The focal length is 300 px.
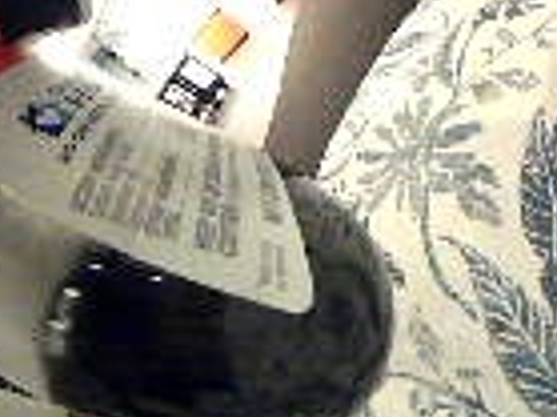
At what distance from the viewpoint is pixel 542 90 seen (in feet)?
0.406

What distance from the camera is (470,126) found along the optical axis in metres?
0.160

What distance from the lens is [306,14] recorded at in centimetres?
332.7

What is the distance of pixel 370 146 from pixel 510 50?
0.132 m

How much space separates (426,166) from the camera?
179 mm

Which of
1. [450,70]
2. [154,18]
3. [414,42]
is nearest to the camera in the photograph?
[450,70]

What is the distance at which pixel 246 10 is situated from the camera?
4.723m

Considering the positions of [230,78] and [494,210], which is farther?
[230,78]

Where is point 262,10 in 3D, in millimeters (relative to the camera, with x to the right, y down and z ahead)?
(-495, -3351, 4757)

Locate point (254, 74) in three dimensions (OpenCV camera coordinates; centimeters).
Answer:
(-37.5, -165.8, 371.8)

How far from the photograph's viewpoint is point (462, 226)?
0.143 metres

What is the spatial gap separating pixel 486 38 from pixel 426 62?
0.056 meters

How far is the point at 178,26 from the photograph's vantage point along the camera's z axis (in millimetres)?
4611

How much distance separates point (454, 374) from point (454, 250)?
6.7cm

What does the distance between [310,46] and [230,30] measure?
2.941 m

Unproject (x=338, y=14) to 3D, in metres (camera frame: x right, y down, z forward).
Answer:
(0.449, -1.852, 2.545)

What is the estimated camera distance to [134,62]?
4.674 meters

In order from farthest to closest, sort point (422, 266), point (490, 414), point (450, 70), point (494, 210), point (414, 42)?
1. point (414, 42)
2. point (450, 70)
3. point (422, 266)
4. point (494, 210)
5. point (490, 414)

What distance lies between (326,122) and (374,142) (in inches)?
67.49

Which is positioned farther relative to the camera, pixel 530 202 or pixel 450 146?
pixel 450 146

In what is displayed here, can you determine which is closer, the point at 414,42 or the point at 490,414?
the point at 490,414

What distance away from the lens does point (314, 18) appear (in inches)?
119.46

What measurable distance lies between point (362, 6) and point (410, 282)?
9.181 feet
